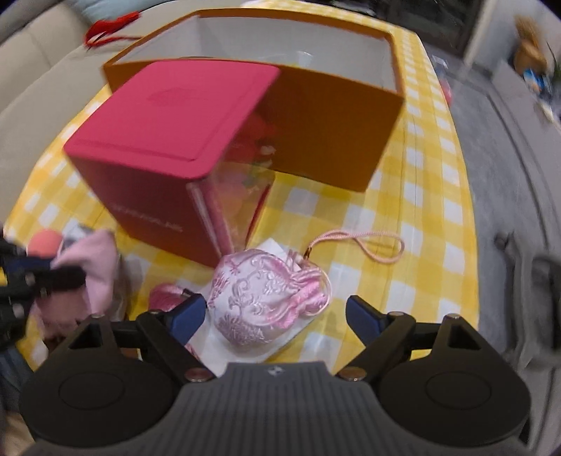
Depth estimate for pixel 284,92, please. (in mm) 175 millimeters from the camera.
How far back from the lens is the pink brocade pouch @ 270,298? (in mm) Somewhere near 155 millimeters.
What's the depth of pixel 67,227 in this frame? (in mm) The camera is 223 millimeters from pixel 67,227.
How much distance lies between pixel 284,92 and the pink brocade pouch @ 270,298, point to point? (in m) It's about 0.146 meters.
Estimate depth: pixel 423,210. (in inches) I'd say 9.6 inches.
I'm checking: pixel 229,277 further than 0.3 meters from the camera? No
